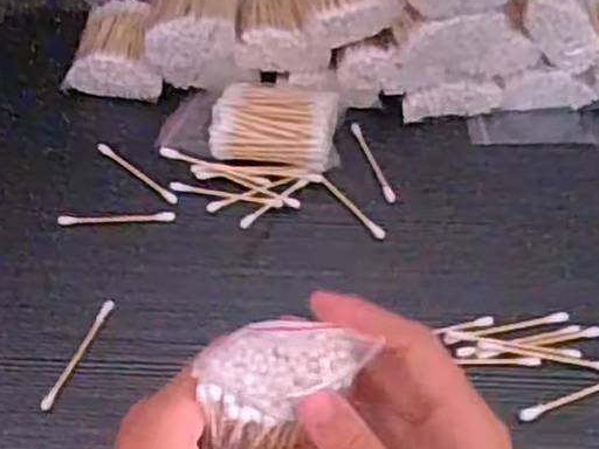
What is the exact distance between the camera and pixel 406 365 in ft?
1.030

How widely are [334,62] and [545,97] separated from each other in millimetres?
144

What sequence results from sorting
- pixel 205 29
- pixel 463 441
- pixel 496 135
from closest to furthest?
pixel 463 441 < pixel 205 29 < pixel 496 135

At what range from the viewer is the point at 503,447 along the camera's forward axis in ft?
0.976

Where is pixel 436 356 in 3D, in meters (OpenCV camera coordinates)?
(0.050, 0.049, 0.311)

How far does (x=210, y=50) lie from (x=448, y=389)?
29.3 cm

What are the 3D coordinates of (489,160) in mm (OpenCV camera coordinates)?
(124, -42, 561)

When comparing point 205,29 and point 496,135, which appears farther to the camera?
point 496,135

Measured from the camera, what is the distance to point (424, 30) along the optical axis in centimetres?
50.1

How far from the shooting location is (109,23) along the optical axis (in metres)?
0.560

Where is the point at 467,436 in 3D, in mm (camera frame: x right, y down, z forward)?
(59, 75, 297)

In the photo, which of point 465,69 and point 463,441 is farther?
point 465,69

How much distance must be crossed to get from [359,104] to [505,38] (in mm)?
98

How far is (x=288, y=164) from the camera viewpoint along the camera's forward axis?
508 millimetres

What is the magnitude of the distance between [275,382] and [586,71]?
342mm

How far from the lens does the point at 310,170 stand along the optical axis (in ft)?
1.676

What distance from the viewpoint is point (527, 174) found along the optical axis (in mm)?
556

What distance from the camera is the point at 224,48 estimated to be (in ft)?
1.708

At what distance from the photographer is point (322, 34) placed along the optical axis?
0.511 meters

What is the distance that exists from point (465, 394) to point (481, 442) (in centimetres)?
1.8

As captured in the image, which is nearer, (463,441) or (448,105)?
(463,441)

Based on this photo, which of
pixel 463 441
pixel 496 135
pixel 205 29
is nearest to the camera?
pixel 463 441

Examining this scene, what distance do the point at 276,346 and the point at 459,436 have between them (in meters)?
0.075
